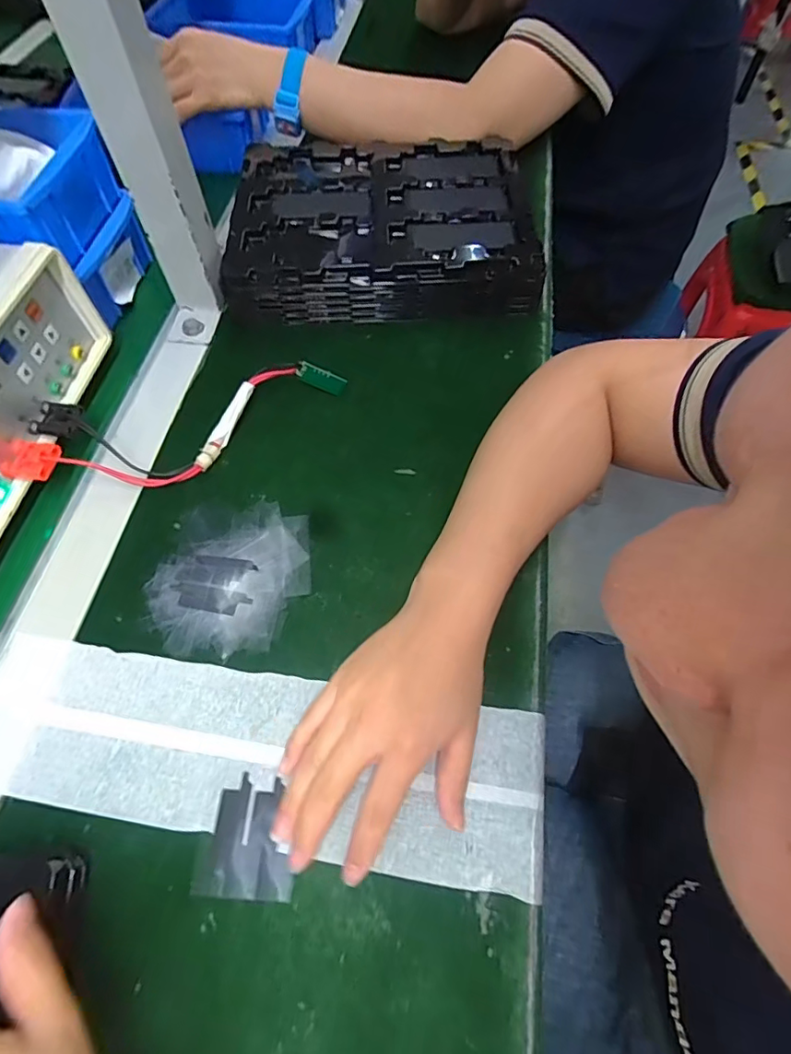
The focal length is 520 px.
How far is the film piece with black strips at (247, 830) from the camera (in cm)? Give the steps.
Edge pixels: (245, 773), (245, 901)
Actual span ≈ 7.0 cm
Span in pixels = 901 − 773 = 128 px
Distance from the camera = focal length × actual span ÷ span in pixels = 520 × 7.0 ÷ 128 = 28.4 cm
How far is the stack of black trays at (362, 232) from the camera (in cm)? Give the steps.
Edge pixels: (222, 255), (544, 255)
Actual span ≈ 31.0 cm
Span in pixels = 544 − 222 = 322 px
Distance from the camera = focal length × actual span ÷ span in pixels = 520 × 31.0 ÷ 322 = 50.1 cm
